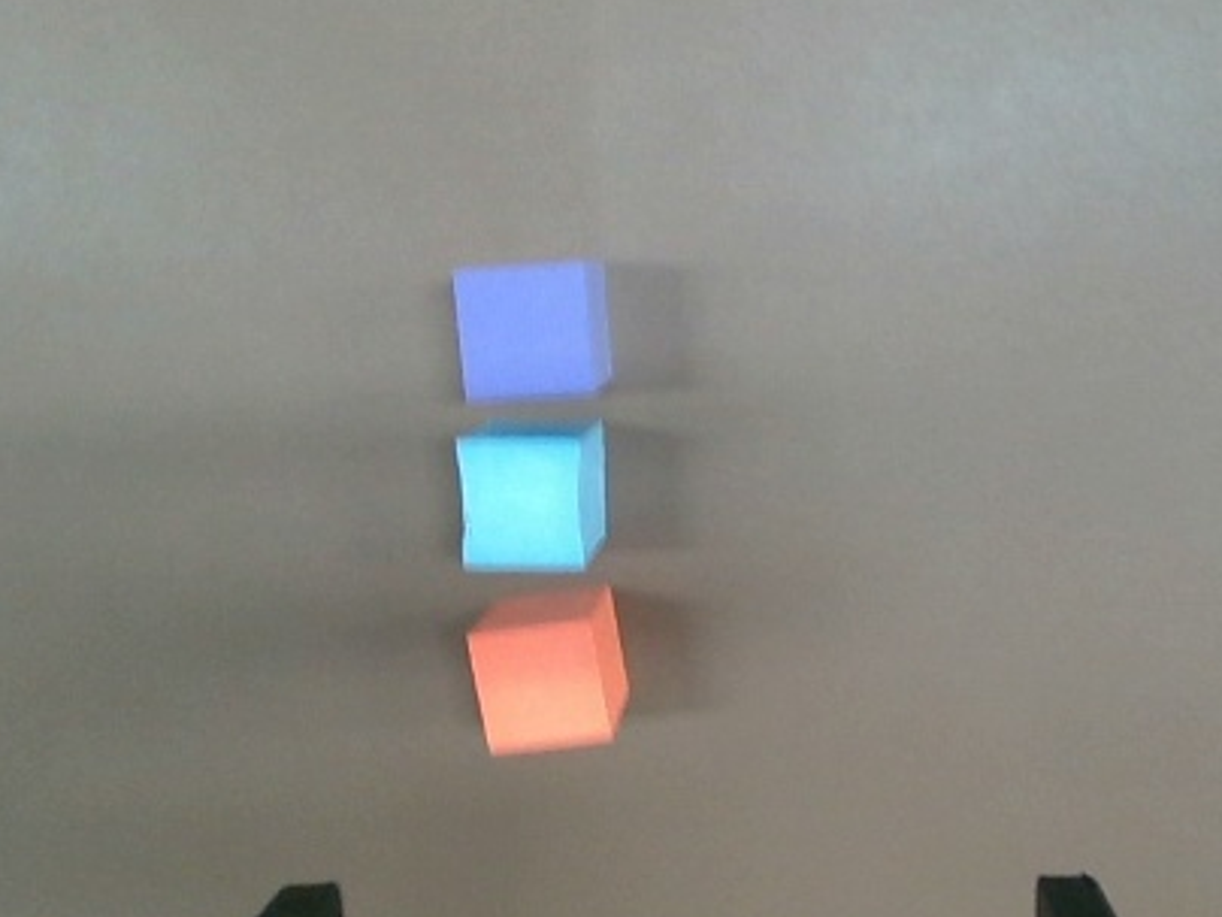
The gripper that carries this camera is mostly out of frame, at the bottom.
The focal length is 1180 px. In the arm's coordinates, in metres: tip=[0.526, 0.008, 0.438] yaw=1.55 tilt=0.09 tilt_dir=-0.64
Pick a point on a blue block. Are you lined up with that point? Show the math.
Blue block: pixel (530, 316)
Spot straight below the gripper: (786, 421)
Offset right in the image ≈ -0.111 m
Offset up in the image ≈ 0.060 m
Image right, in the arm's axes = (cos(yaw), sin(yaw)) = (cos(1.55), sin(1.55)) = (0.021, 1.000)
Image up, in the arm's axes = (-sin(yaw), cos(yaw)) = (-1.000, 0.021)
Move = offset right × image right + offset up × image up = -0.111 × (0.021, 1.000) + 0.060 × (-1.000, 0.021) = (-0.062, -0.110) m
Target = tip + move = (0.526, 0.008) + (-0.062, -0.110) = (0.464, -0.102) m
Length of the move = √((-0.062)² + (-0.110)²) = 0.126 m
Lined up (within 0.02 m)? 0.126 ≥ 0.02, so no
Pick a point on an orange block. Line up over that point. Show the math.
Orange block: pixel (552, 676)
Spot straight below the gripper: (786, 421)
Offset right in the image ≈ -0.112 m
Offset up in the image ≈ -0.114 m
Image right, in the arm's axes = (cos(yaw), sin(yaw)) = (cos(1.55), sin(1.55)) = (0.021, 1.000)
Image up, in the arm's axes = (-sin(yaw), cos(yaw)) = (-1.000, 0.021)
Move = offset right × image right + offset up × image up = -0.112 × (0.021, 1.000) + (-0.114) × (-1.000, 0.021) = (0.112, -0.114) m
Target = tip + move = (0.526, 0.008) + (0.112, -0.114) = (0.638, -0.106) m
Length of the move = √(0.112² + (-0.114)²) = 0.160 m
Lined up before moving (within 0.02 m)? 0.160 ≥ 0.02, so no
